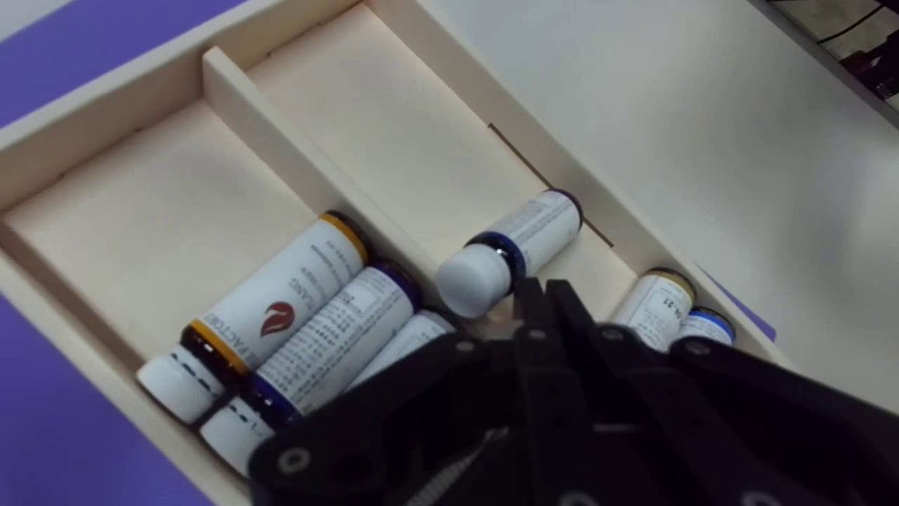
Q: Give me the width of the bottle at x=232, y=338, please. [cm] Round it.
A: Something like 2 cm.
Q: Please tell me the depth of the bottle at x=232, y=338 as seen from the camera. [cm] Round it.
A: Its depth is about 15 cm.
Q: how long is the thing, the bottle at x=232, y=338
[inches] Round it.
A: Around 3 in long.
